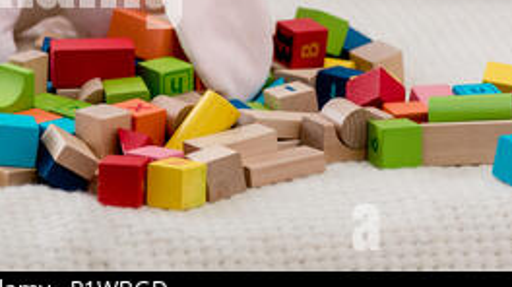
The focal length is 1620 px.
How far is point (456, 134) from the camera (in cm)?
88.2
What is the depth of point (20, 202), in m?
0.829
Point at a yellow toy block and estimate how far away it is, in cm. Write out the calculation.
Location: (204, 119)
Endpoints: (165, 146), (229, 103)
Size in the image = √((229 - 165)² + (146 - 103)²) = 77 px
Physical size ≈ 4.2 cm
Distance from the camera = focal length · physical size / size in the image = 1620 · 4.2 / 77 = 88.4 cm
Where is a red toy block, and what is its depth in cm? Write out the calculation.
Location: (90, 61)
Endpoints: (51, 64), (134, 55)
Size in the image = √((134 - 51)² + (64 - 55)²) = 83 px
Physical size ≈ 4.9 cm
Distance from the camera = focal length · physical size / size in the image = 1620 · 4.9 / 83 = 95.6 cm
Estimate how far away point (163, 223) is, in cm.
80.8
